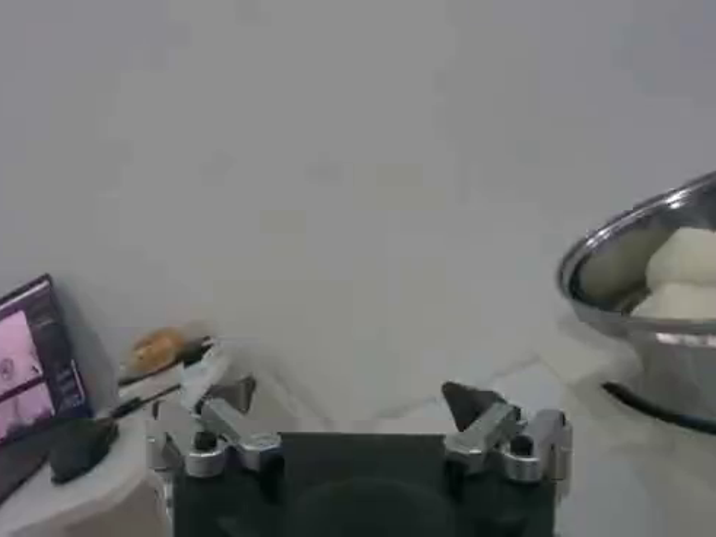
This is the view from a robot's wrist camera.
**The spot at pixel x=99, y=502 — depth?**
17.8 in

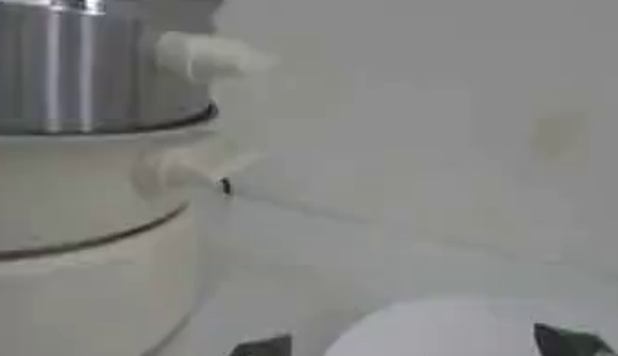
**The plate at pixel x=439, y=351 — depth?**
15.7 in

